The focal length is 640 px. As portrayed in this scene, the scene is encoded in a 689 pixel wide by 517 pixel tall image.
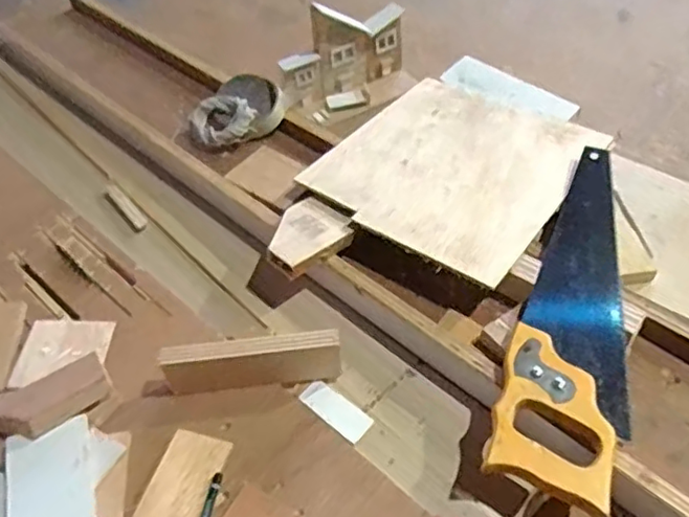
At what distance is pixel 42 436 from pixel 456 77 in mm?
663

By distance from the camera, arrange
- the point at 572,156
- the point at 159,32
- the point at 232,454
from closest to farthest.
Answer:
the point at 232,454, the point at 572,156, the point at 159,32

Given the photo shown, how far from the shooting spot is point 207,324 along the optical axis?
24.97 inches

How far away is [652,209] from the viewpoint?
0.696 metres

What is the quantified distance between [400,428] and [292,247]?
0.201 m

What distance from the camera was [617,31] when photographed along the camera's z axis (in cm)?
105.1

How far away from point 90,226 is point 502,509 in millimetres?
521

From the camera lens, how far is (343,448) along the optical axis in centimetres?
54.1

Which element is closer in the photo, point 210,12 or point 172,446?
point 172,446

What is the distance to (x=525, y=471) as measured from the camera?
47.8 cm

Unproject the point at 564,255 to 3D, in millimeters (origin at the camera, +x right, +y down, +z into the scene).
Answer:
(213, -3, 614)

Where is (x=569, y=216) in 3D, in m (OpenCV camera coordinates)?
(0.230, -0.043, 0.650)

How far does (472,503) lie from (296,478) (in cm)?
14.4

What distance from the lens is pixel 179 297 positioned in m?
0.656

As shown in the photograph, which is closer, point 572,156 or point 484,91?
point 572,156

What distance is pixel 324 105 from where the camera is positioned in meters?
0.877

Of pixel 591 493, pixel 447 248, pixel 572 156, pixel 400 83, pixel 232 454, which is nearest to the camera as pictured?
pixel 591 493

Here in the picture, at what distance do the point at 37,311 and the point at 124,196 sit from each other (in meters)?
0.174

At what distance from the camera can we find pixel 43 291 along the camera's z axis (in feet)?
2.203

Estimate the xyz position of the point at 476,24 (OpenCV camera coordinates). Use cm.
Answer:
(22.8, -40.2, 109.2)

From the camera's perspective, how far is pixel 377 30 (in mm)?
869

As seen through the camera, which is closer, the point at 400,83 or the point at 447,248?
the point at 447,248

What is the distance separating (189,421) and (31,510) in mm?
136
